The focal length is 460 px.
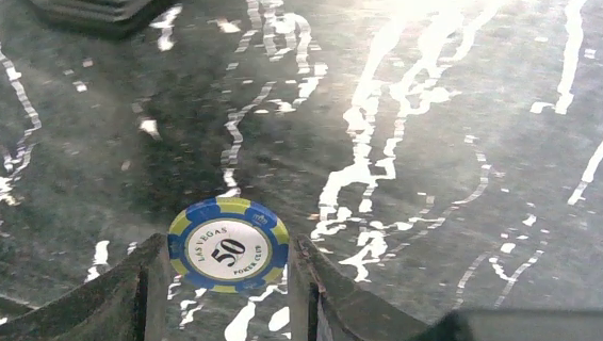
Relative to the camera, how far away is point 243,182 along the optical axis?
0.17 metres

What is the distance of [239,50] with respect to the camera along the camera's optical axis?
0.15 metres

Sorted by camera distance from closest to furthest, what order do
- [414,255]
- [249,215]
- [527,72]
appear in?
[249,215] → [527,72] → [414,255]

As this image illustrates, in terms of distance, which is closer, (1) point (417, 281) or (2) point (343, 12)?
(2) point (343, 12)

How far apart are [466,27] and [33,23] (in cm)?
13.5

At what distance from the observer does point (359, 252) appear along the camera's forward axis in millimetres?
186

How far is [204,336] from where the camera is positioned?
0.20 m

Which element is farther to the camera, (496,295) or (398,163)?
(496,295)

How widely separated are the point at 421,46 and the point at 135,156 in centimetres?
10.2

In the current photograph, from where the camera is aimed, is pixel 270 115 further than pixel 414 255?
No

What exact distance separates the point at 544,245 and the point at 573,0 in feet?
0.30

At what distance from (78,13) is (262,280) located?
0.10 metres

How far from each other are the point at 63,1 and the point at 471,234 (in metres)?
0.16

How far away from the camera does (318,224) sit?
17.9 cm

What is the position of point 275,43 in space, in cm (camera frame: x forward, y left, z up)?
(14.8, 0.9, 4.0)

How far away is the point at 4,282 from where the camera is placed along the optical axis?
0.18 m

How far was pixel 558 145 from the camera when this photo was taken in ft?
0.57

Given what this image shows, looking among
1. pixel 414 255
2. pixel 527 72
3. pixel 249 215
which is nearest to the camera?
pixel 249 215

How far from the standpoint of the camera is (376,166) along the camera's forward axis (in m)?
0.17

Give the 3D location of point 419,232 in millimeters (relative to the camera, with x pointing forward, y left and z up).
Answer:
(185, -45, -24)

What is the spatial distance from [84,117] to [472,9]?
12.9 centimetres

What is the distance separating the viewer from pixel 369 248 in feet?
0.61

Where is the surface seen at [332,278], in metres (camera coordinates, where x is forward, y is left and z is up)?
(0.105, -0.007, -0.024)
